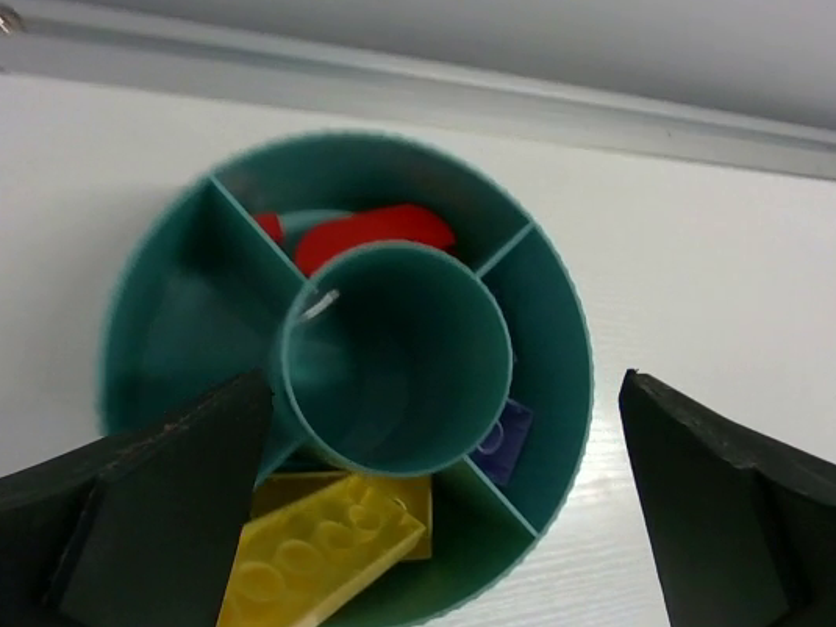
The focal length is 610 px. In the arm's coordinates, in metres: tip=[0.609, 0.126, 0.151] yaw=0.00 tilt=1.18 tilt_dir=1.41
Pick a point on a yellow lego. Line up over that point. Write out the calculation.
Yellow lego: at (310, 554)
Going straight down, the gripper lands at: (356, 426)
Error right in the image ≈ -0.024 m
Error up in the image ≈ -0.041 m
Image right, in the arm's axes = (cos(yaw), sin(yaw)) = (cos(0.00), sin(0.00)) = (1.000, 0.000)
Image up, in the arm's axes = (-sin(yaw), cos(yaw)) = (0.000, 1.000)
Move = error right · image right + error up · image up = -0.024 · (1.000, 0.000) + (-0.041) · (0.000, 1.000) = (-0.024, -0.041) m
New position = tip + move = (0.609, 0.126) + (-0.024, -0.041) = (0.585, 0.085) m
Length of the move = √((-0.024)² + (-0.041)²) = 0.048 m
Lined up before moving (within 0.02 m)? 0.048 ≥ 0.02, so no
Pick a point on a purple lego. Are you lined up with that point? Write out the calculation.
Purple lego: at (497, 455)
Going straight down, the gripper lands at: (356, 426)
Error right in the image ≈ 0.048 m
Error up in the image ≈ -0.012 m
Image right, in the arm's axes = (cos(yaw), sin(yaw)) = (cos(0.00), sin(0.00)) = (1.000, 0.000)
Image up, in the arm's axes = (-sin(yaw), cos(yaw)) = (0.000, 1.000)
Move = error right · image right + error up · image up = 0.048 · (1.000, 0.000) + (-0.012) · (0.000, 1.000) = (0.048, -0.012) m
New position = tip + move = (0.609, 0.126) + (0.048, -0.012) = (0.657, 0.114) m
Length of the move = √(0.048² + (-0.012)²) = 0.049 m
Lined up (within 0.02 m)? 0.049 ≥ 0.02, so no
